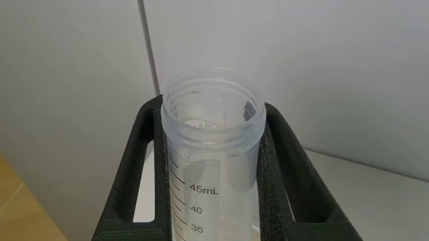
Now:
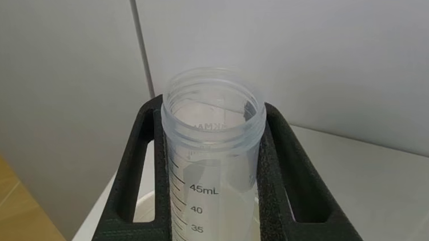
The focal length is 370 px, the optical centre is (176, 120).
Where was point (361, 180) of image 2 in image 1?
[365, 205]
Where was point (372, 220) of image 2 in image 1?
out of view
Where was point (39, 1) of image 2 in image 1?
[52, 21]
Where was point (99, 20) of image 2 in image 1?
[111, 42]
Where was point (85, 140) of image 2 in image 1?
[93, 151]
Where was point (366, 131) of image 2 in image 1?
[371, 156]
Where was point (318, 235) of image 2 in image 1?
on the gripper
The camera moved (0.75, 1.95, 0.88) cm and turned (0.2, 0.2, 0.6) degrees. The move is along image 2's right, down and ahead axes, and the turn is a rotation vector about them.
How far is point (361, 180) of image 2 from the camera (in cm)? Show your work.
Same point in image 1: (365, 205)
Lens distortion: small
Without the rotation = (365, 205) rotated by (-0.2, -0.2, -0.6) degrees = (364, 204)
Disparity in y = 204 - 180 = 24 px
Pixels from centre = 204 - 120 = 84 px
Depth = (focal length * move down - pixels from centre * move ahead) / disparity = (370 * 1.95 - 84 * 0.88) / 24 = (721.5 - 73.92) / 24 = 647.58 / 24 = 27.0 cm
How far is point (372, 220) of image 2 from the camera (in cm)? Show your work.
Same point in image 1: out of view, so can't triangulate
Depth by eye: about 24.6 cm
